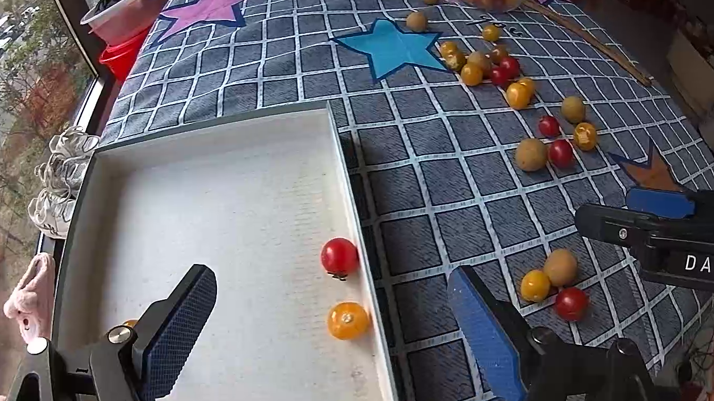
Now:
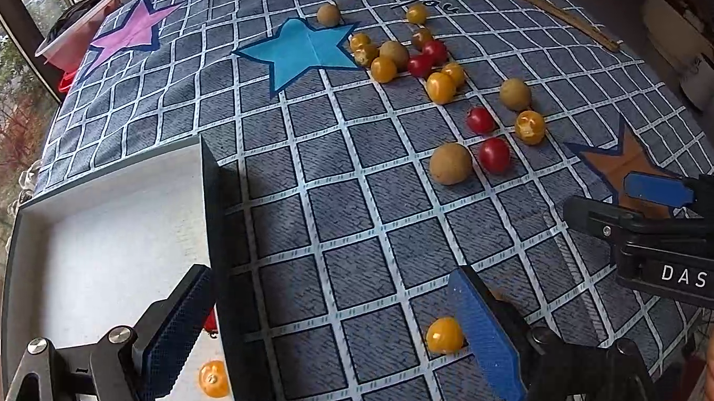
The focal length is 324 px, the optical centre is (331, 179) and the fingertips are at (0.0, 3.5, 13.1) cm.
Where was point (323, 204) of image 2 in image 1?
[433, 175]
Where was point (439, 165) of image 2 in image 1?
[523, 155]
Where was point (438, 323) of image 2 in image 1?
[529, 275]
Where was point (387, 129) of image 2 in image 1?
[478, 123]
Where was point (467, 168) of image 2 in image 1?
[543, 160]
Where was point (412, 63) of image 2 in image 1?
[494, 73]
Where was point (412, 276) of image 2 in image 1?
[506, 238]
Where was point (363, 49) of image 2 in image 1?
[454, 55]
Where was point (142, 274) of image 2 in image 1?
[247, 226]
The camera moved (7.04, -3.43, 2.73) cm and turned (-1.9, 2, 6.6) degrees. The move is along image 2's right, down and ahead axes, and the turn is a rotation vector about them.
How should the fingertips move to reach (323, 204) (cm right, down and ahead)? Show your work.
Match in image 1: (433, 175)
Lens distortion: small
Without the rotation = (433, 175) rotated by (1.9, -2, -6.6) degrees = (419, 153)
Shift in x = 419 - 323 = 96 px
Pixels from centre = 419 - 331 = 88 px
Depth = (focal length * move right - pixels from centre * move ahead) / shift = (324 * 7.04 - 88 * 2.73) / 96 = (2280.96 - 240.24) / 96 = 2040.72 / 96 = 21.3 cm
Right of the camera = (x - centre x) * depth / focal length = (323 - 331) * 21.3 / 324 = -0.5 cm
Down from the camera = (y - centre y) * depth / focal length = (204 - 179) * 21.3 / 324 = 1.6 cm
From the fingertips = (right, down, depth) - fingertips = (-0.5, 1.6, 21.3) - (0.0, 3.5, 13.1) = (-0.5, -1.9, 8.2) cm
Is that point where the fingertips would close? no
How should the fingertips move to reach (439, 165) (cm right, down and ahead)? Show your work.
Match in image 1: (523, 155)
Lens distortion: too large to triangulate
Depth by eye: about 19.2 cm
Right of the camera: about 6.6 cm
Down from the camera: about -0.8 cm
From the fingertips = (right, down, depth) - fingertips = (6.6, -0.8, 19.2) - (0.0, 3.5, 13.1) = (6.6, -4.3, 6.1) cm
Is that point where the fingertips would close? no
